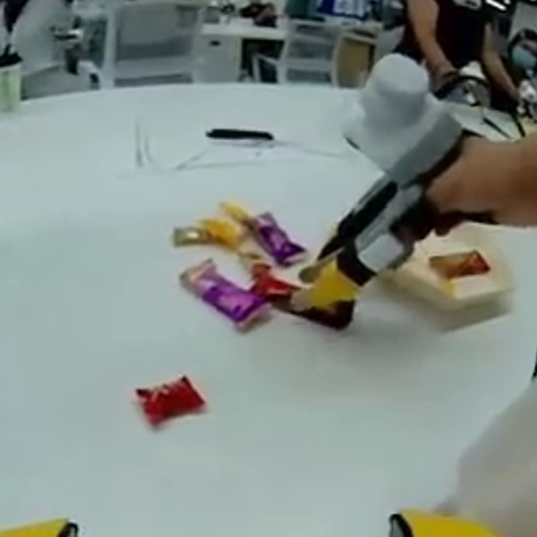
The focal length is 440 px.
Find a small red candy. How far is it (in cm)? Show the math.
Location: (167, 400)
Edges: (141, 409), (196, 389)
Span in pixels = sqrt((196 - 141)**2 + (409 - 389)**2) = 59 px
Real span ~ 4.1 cm
Depth = focal length * real span / span in pixels = 440 * 4.1 / 59 = 30.6 cm
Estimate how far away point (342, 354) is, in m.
0.36
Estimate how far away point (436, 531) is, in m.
0.09
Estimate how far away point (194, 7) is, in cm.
162.9
